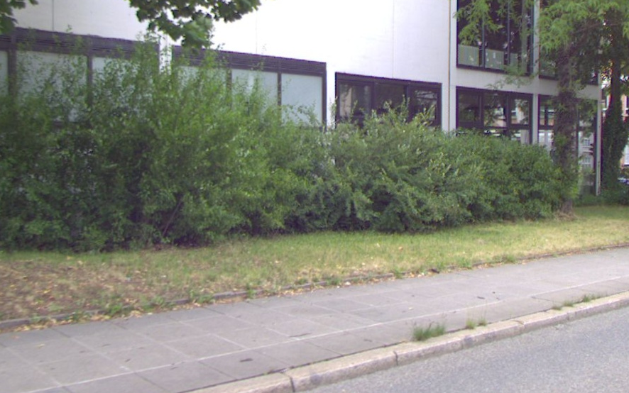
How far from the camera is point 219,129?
10118mm

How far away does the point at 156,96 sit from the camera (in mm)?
9346

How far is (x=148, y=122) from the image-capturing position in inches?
363

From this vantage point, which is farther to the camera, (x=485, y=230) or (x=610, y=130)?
(x=610, y=130)

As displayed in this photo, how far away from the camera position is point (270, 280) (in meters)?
7.80

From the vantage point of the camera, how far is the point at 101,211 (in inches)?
367

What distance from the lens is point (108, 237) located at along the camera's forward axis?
9049 mm

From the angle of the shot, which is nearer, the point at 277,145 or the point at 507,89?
the point at 277,145

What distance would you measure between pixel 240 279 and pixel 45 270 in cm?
201

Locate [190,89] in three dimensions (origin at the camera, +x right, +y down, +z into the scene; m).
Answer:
(-1.91, -1.59, 10.67)

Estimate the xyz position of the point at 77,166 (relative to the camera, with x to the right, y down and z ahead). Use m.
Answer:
(-3.22, -0.40, 9.42)

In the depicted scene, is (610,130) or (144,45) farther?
(610,130)

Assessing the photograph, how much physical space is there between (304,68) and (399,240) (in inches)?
243

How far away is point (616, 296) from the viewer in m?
8.33

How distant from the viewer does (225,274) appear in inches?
305

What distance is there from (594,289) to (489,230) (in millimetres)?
4753

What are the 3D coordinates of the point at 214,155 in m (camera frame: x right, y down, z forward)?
(-1.43, -0.57, 10.02)

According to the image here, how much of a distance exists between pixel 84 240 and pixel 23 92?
7.80 feet

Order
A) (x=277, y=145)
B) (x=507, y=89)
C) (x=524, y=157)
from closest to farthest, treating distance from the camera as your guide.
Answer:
(x=277, y=145)
(x=524, y=157)
(x=507, y=89)

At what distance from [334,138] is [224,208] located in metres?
4.61

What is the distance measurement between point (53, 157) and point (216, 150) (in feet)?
9.32

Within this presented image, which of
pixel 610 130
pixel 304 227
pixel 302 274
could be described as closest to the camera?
pixel 302 274

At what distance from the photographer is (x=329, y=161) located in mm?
15651
